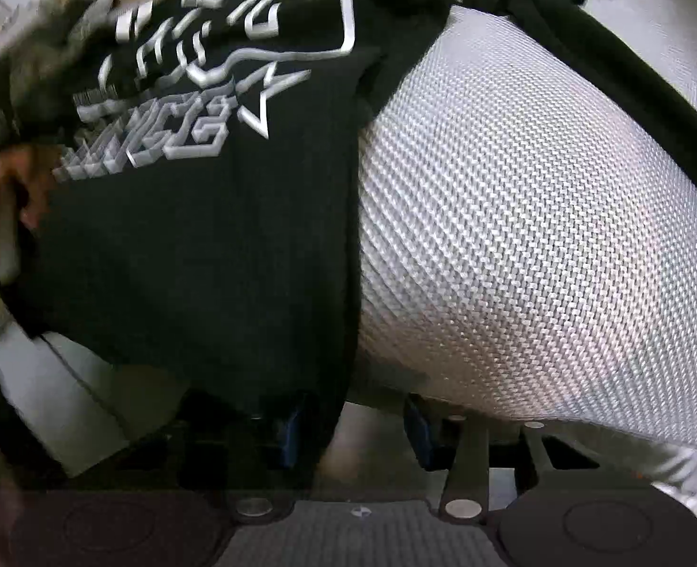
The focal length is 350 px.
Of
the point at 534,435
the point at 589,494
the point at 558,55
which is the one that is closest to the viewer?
the point at 589,494

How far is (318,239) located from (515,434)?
0.099 m

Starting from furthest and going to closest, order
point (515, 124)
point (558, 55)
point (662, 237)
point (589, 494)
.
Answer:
point (558, 55) > point (515, 124) > point (662, 237) > point (589, 494)

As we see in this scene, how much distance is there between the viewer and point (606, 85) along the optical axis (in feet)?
0.501

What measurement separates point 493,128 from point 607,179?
2.27 inches

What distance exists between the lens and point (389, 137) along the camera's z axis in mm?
153

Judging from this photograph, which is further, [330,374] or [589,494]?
[330,374]

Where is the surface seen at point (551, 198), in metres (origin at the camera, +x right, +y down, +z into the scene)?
(0.082, -0.037, 0.127)

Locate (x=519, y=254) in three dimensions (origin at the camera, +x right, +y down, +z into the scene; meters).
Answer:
(0.065, -0.012, 0.124)

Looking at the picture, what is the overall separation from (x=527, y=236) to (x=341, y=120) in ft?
0.311

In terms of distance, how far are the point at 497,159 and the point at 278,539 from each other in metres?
0.153

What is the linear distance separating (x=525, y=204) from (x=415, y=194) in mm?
45

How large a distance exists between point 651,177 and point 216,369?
0.222m

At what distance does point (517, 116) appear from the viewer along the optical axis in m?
0.147

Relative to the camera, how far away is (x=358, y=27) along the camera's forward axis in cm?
18.4

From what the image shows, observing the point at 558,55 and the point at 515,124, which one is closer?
the point at 515,124

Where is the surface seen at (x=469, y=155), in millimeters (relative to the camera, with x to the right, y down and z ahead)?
(51, -56, 141)

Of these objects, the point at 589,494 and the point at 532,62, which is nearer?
the point at 589,494

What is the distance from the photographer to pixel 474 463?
0.070m

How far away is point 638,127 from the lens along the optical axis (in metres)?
0.135

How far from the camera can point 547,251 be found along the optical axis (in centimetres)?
12.1

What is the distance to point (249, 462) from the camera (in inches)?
2.82

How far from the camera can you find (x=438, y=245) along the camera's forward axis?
0.132 m
